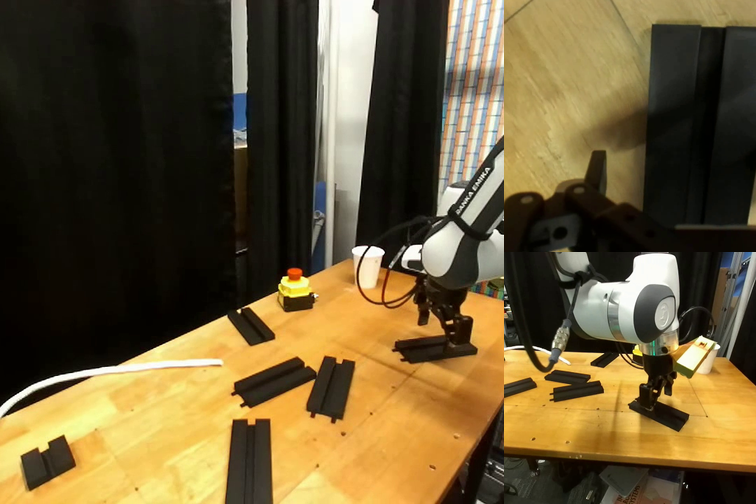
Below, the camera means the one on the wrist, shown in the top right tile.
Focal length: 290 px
How far back from the lens is the matte-black grooved bar located at (673,95)? Roughly is fine. Say it as you would aloud.

Six inches

Compute the depth of the spot at pixel (626,20) in camera coordinates. Roughly is fine. Say it as you would aloud.

Six inches

depth check: the spot at pixel (646,170) vs the spot at pixel (627,179), which is farther

The spot at pixel (627,179)

Compute the depth of the spot at pixel (605,6) in camera coordinates. Roughly is fine. Say it as you would aloud.

Six inches

Can you tell how far the spot at pixel (590,21) is from the camera? Roughly is fine. Say it as you would aloud.

Seven inches

Please tell me the depth of the spot at pixel (747,7) as seen from the camera. Roughly is fine. Say it as you would aloud.

Six inches

